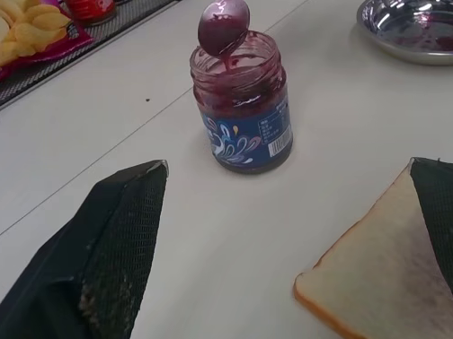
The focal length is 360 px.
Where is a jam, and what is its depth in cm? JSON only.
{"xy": [239, 89], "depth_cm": 19.2}
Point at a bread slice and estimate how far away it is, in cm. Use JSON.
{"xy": [377, 288], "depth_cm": 15.9}
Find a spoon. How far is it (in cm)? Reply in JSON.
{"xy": [223, 25], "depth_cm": 19.1}
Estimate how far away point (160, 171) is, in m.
0.10
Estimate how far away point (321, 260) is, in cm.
17.3
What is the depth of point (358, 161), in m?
0.23
